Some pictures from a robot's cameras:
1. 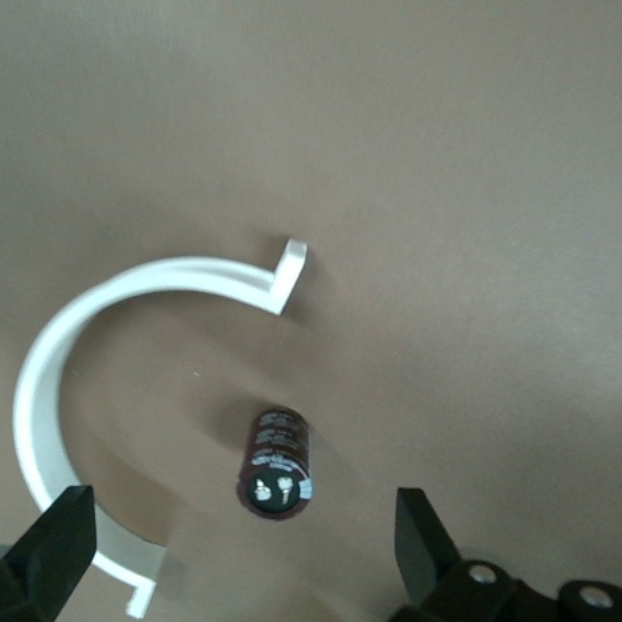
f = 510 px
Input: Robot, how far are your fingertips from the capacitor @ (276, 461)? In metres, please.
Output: 0.033
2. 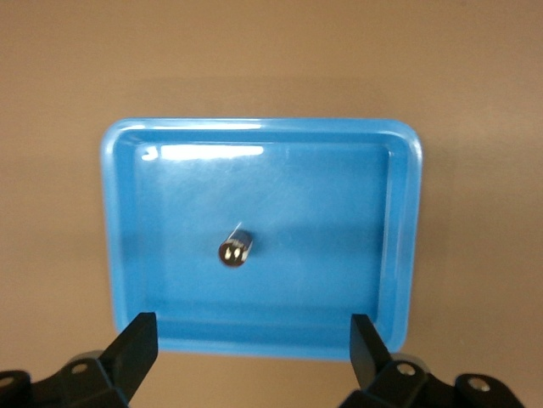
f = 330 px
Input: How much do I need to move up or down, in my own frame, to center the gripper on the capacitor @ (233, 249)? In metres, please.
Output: 0.005 up
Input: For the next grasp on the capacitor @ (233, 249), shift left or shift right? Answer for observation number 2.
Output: left
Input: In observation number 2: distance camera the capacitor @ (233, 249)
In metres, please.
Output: 0.333
